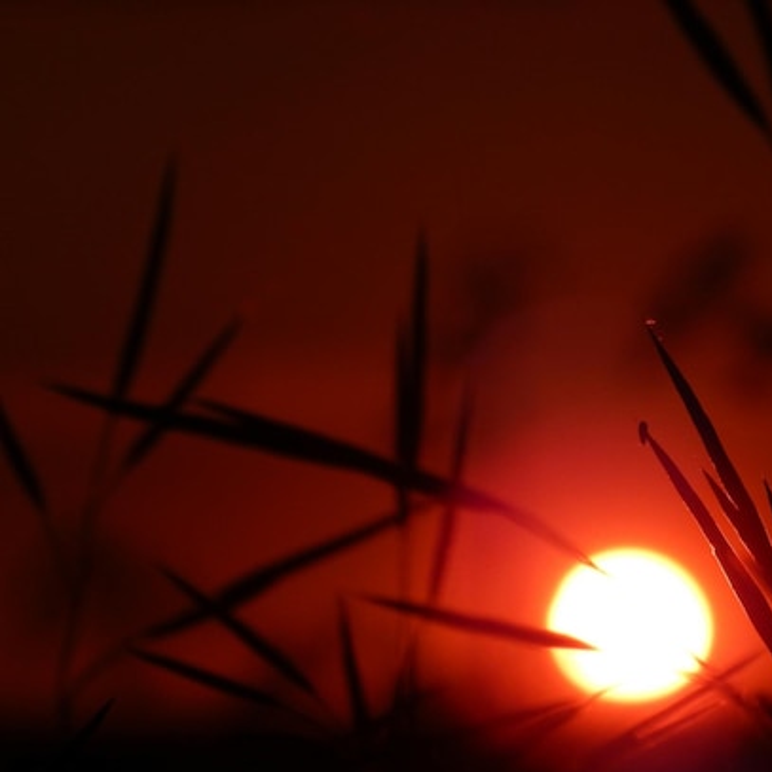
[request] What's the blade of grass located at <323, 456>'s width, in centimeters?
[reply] about 0.6 centimeters
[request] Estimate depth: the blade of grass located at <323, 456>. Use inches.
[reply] about 19.1 inches
